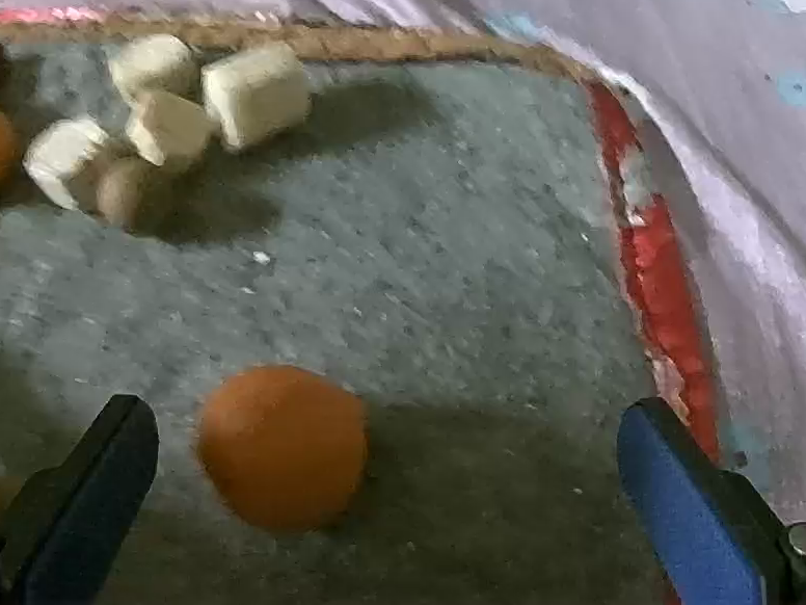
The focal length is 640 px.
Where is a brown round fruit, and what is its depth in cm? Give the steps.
Position in the image: (279, 436)
Opposite edges: (197, 449), (367, 449)
Apparent size = 367 - 197 = 170 px
Actual size ≈ 3.4 cm
Depth = focal length * actual size / apparent size = 640 * 3.4 / 170 = 12.8 cm
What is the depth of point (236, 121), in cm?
18.6
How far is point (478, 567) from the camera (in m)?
0.12
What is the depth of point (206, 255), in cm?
17.7
